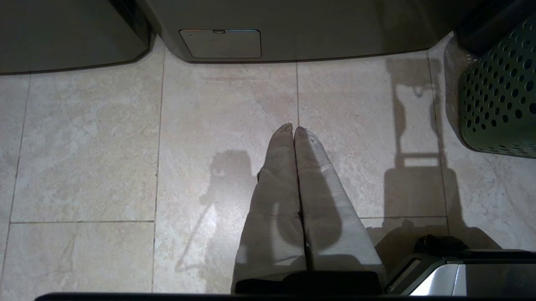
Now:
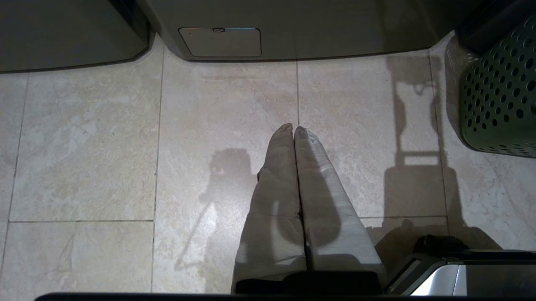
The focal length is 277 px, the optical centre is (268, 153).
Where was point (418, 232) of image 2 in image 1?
[418, 232]
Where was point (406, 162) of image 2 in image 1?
[406, 163]
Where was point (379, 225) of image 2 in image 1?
[379, 225]
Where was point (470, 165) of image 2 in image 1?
[470, 166]
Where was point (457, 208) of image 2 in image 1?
[456, 209]
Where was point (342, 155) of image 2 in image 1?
[342, 155]
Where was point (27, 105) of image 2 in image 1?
[29, 107]
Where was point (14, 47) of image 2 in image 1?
[17, 49]
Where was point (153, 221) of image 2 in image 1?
[154, 222]
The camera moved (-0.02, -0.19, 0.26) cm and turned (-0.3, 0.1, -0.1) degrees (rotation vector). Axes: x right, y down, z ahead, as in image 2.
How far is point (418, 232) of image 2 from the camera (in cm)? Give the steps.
Match in image 1: (418, 232)
Lens distortion: small
Without the rotation = (418, 232) rotated by (0.3, -0.1, 0.1) degrees = (417, 231)
Disparity in x = 417 - 418 = -1 px, too small to triangulate
Depth by eye ~ 61.2 cm
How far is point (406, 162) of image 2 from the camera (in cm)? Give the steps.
Match in image 1: (406, 163)
Lens distortion: small
Without the rotation = (406, 163) rotated by (0.3, -0.1, 0.1) degrees = (405, 162)
Disparity in x = 405 - 406 = -1 px, too small to triangulate
Depth by eye ~ 63.7 cm
